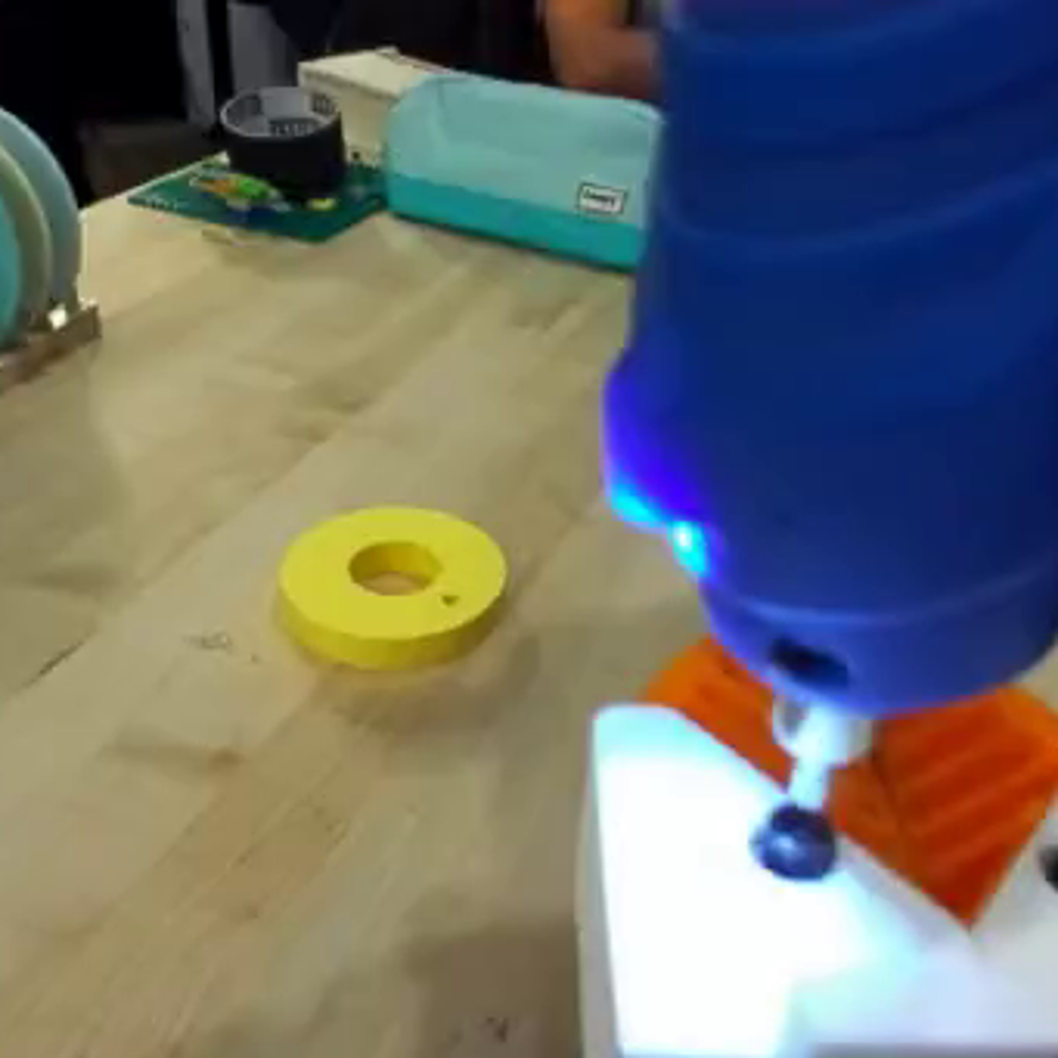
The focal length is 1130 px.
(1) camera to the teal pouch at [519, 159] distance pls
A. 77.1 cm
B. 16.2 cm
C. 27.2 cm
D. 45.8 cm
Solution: A
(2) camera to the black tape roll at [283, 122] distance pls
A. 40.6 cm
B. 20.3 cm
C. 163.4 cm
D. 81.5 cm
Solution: D
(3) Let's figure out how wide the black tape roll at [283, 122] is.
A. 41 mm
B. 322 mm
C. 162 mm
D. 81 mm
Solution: D
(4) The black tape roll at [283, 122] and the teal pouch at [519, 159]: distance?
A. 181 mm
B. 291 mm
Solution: A
